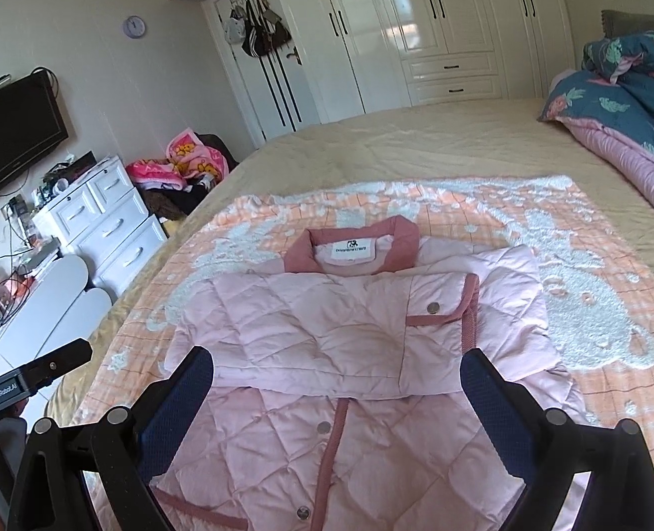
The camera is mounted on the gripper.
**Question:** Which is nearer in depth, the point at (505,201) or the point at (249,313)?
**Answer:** The point at (249,313).

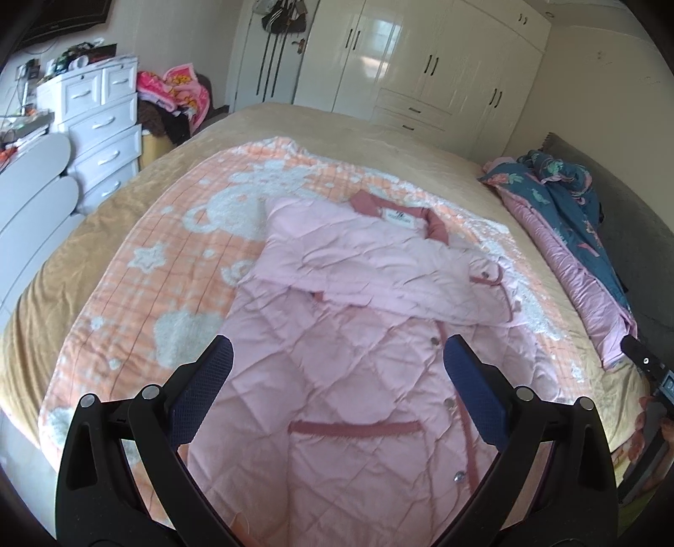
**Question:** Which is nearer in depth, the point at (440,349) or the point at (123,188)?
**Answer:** The point at (440,349).

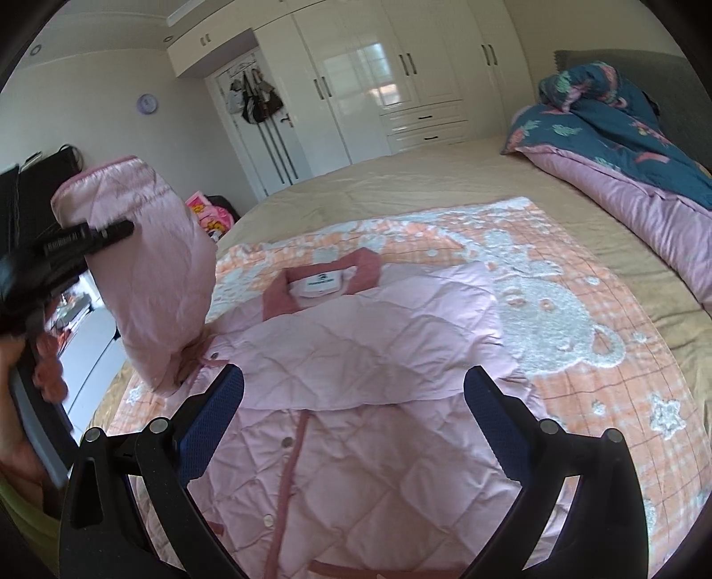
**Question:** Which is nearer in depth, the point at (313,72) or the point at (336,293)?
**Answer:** The point at (336,293).

